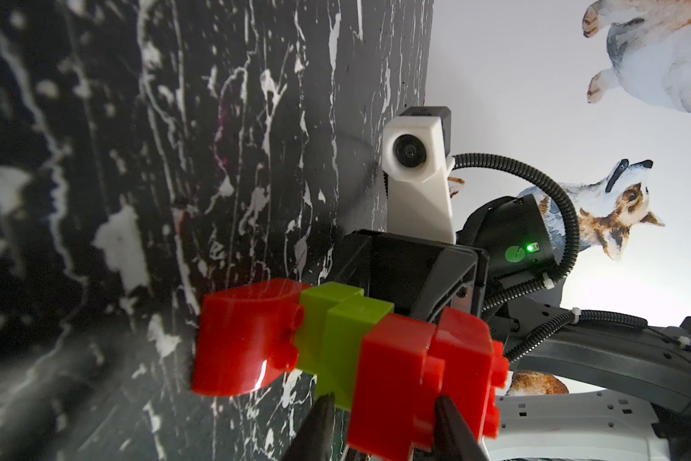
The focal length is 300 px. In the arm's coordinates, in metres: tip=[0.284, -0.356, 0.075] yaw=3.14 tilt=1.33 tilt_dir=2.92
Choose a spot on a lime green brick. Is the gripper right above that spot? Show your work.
Lime green brick: pixel (320, 298)
Where the gripper would land: (255, 376)
Offset right in the picture: about 0.029 m
Offset up in the picture: about 0.010 m
Picture right, in the arm's axes = (cos(yaw), sin(yaw)) = (cos(3.14), sin(3.14)) = (-1.000, 0.002)
Picture up, in the arm's axes = (-sin(yaw), cos(yaw)) = (-0.002, -1.000)
Move = offset right * picture right + offset up * picture up = 0.029 * (-1.000, 0.002) + 0.010 * (-0.002, -1.000) = (-0.029, -0.010) m
Goal = tip + move = (0.284, -0.356) + (-0.029, -0.010) = (0.255, -0.366) m
Distance to move = sqrt((-0.029)^2 + (-0.010)^2) = 0.031 m
Lined up (within 0.02 m)? 0.031 >= 0.02, so no
